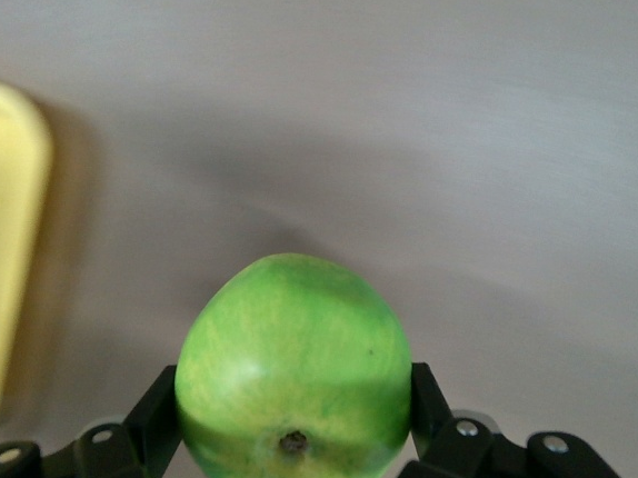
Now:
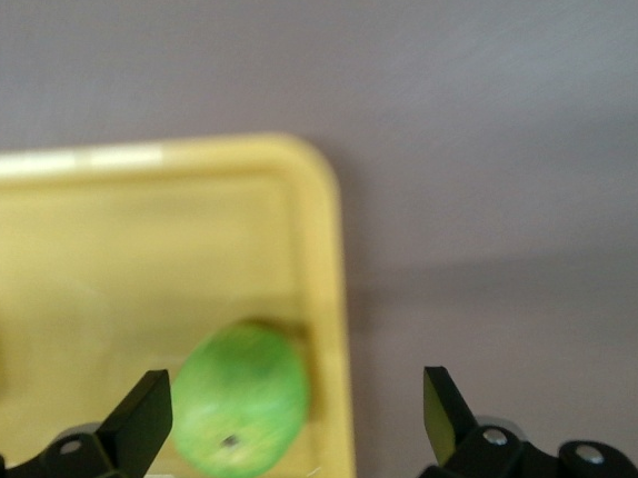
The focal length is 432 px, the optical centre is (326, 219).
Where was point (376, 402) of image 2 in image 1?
[60, 354]
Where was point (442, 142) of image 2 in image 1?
[179, 154]
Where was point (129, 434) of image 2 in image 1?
on the gripper
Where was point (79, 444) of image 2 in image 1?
on the gripper
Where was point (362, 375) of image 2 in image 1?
[57, 325]
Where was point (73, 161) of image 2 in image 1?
out of view
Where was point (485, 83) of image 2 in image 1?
[228, 120]
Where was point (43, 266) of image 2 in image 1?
out of view
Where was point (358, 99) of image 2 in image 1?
[123, 86]
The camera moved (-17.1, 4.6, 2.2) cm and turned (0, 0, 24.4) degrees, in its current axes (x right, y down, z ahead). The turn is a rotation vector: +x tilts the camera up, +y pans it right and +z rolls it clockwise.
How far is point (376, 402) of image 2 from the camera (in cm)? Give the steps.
Match in image 1: (60, 354)
Lens distortion: small
Without the rotation = (60, 354) rotated by (0, 0, -24.4) degrees = (140, 452)
Shift in x = 140 - 376 = -236 px
Pixels from centre = 140 - 326 = -186 px
Depth = (focal length * move right - pixels from centre * move ahead) / shift = (432 * (-17.1) - (-186) * 2.2) / (-236) = (-7387.2 - (-409.2)) / (-236) = -6978 / (-236) = 29.6 cm
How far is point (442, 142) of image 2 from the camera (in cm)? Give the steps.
Match in image 1: (179, 154)
Lens distortion: small
Without the rotation = (179, 154) rotated by (0, 0, -24.4) degrees = (165, 221)
Shift in x = 165 - 442 = -277 px
Pixels from centre = 165 - 326 = -161 px
Depth = (focal length * move right - pixels from centre * move ahead) / shift = (432 * (-17.1) - (-161) * 2.2) / (-277) = (-7387.2 - (-354.2)) / (-277) = -7033 / (-277) = 25.4 cm
